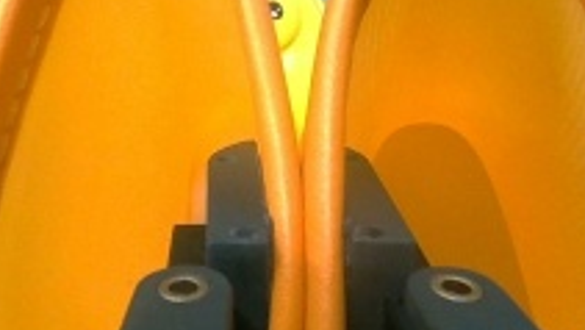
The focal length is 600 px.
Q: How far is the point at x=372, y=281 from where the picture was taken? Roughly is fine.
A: 0.08 meters
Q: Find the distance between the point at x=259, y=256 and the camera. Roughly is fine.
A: 0.08 meters
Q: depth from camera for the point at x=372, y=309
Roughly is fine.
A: 0.08 meters
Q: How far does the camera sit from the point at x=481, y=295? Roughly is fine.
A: 0.07 meters
